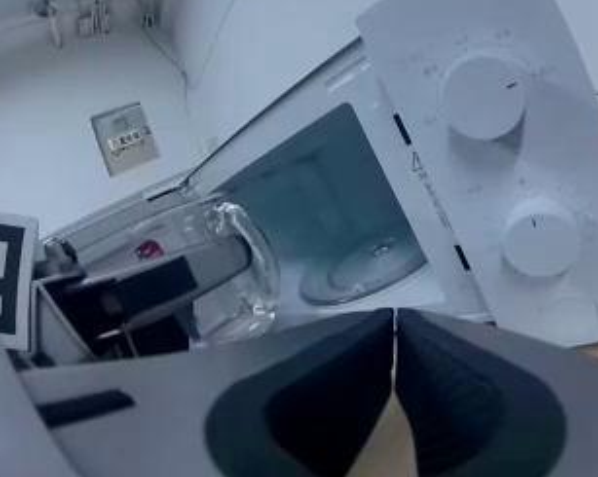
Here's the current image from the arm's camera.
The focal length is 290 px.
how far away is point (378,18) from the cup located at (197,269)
0.17 metres.
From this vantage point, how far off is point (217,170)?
0.34 metres.
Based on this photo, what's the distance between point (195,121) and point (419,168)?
3.05 metres.
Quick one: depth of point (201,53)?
2.20 metres.
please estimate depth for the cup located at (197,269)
0.18 metres.
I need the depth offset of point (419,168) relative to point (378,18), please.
0.06 metres.
